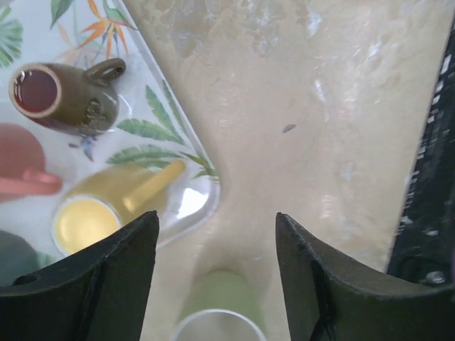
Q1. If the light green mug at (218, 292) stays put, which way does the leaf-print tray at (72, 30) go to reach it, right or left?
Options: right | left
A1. right

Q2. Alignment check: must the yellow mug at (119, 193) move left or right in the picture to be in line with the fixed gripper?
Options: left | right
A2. right

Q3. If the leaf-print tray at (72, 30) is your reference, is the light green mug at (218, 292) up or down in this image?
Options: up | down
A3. down

